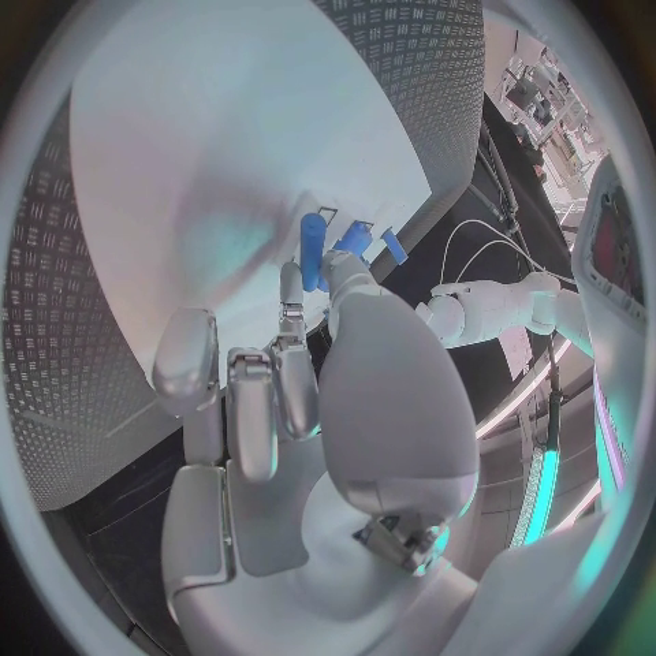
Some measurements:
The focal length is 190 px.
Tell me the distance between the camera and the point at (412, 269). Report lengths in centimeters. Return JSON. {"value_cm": 68}
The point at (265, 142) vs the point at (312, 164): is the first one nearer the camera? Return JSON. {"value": true}
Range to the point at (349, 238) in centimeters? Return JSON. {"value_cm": 14}
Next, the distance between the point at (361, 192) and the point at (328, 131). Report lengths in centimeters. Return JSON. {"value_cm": 7}
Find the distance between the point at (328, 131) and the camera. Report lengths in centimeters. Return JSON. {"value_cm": 8}
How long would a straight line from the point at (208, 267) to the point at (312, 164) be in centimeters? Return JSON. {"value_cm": 8}
